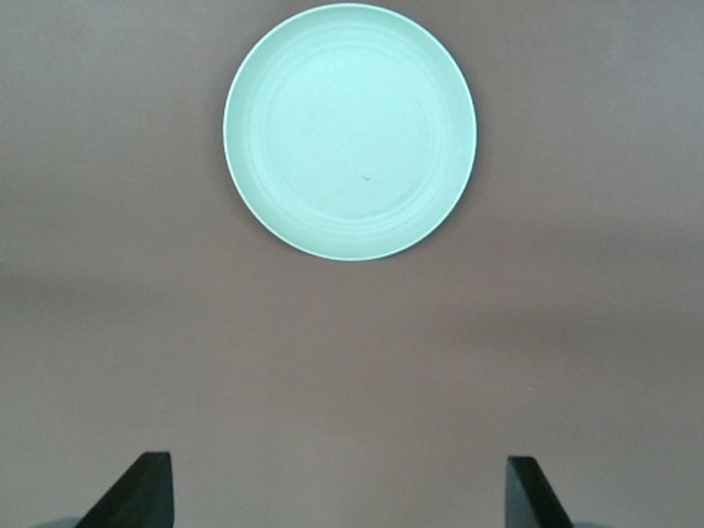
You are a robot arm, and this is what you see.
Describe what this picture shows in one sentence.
A round, pale mint-green plate sits on a plain brownish-grey surface, with two dark gripper fingers visible at the bottom edge.

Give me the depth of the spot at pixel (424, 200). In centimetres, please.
52.7

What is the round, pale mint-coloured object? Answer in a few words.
A plate

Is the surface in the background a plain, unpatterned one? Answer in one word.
Yes

